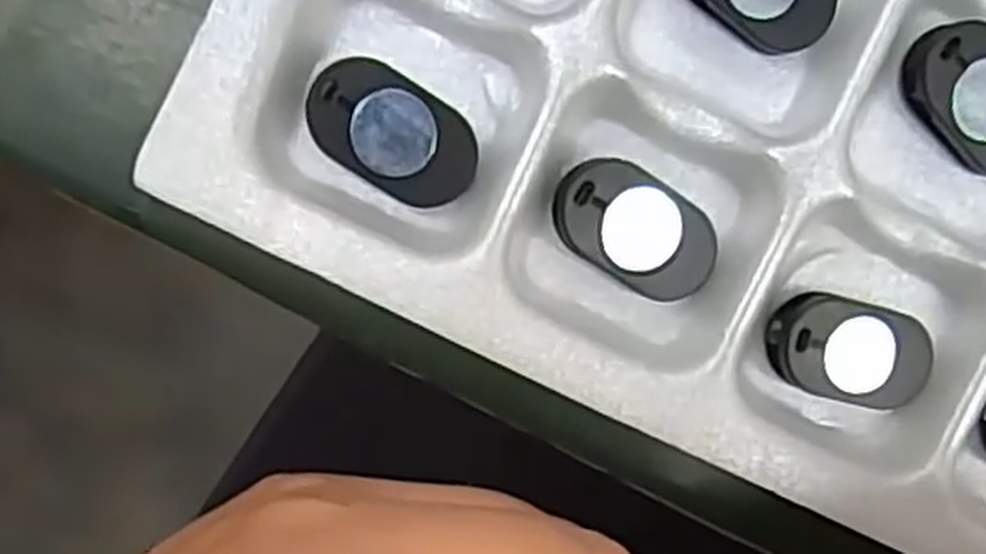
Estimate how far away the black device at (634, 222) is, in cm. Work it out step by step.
Opposite edges: (560, 180), (709, 276)
Physical span ≈ 3.0 cm
Span in the image = √((709 - 560)² + (276 - 180)²) = 177 px
Focal length ≈ 1050 px
Depth = focal length · physical span / span in the image = 1050 · 3.0 / 177 = 17.8 cm
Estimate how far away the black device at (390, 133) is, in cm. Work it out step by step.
Opposite edges: (313, 82), (471, 185)
Physical span ≈ 3.1 cm
Span in the image = √((471 - 313)² + (185 - 82)²) = 189 px
Depth = focal length · physical span / span in the image = 1050 · 3.1 / 189 = 17.2 cm
